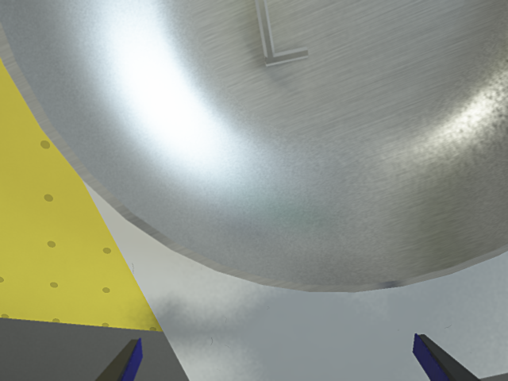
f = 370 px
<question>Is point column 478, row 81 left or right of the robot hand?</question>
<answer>Right.</answer>
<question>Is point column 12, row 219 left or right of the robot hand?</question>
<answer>Left.</answer>
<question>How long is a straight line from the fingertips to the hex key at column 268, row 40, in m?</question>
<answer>~0.100m.</answer>
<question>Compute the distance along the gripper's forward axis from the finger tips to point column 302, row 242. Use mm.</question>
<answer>~12mm.</answer>
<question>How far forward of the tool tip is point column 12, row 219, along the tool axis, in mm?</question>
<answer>~36mm.</answer>
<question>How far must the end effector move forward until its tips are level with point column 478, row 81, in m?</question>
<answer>~0.024m.</answer>
